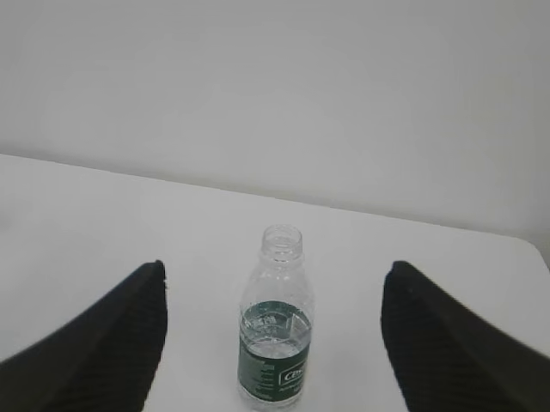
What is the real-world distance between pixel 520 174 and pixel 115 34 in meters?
0.56

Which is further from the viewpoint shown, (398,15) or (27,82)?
(27,82)

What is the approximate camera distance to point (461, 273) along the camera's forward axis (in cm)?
53.4

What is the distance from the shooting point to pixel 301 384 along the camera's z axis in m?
0.36

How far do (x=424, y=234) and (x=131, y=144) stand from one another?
1.515ft

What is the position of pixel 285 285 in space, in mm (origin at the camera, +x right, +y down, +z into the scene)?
(6, 70, 312)

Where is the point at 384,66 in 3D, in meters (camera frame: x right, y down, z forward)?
(0.130, -0.151, 0.512)

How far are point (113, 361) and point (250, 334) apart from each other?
25.4 cm

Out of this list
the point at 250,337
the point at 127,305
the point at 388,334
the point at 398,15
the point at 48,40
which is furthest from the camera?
the point at 48,40

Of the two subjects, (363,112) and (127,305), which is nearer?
(127,305)

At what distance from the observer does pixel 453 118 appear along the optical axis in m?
0.53

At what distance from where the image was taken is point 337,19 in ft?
1.61

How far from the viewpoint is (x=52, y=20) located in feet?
1.86

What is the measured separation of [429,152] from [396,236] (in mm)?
123

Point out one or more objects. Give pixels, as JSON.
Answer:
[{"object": "Nongfu Spring water bottle", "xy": [275, 322]}]

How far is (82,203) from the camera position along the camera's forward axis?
0.61 meters

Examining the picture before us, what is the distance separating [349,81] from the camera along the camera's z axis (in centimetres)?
53.2

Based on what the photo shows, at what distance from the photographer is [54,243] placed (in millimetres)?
536
